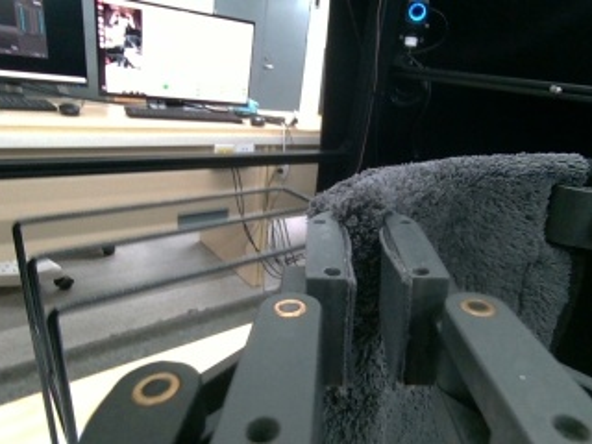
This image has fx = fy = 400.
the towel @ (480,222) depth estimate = 0.16 meters
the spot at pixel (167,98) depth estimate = 1.68 meters
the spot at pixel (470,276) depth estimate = 0.16 meters
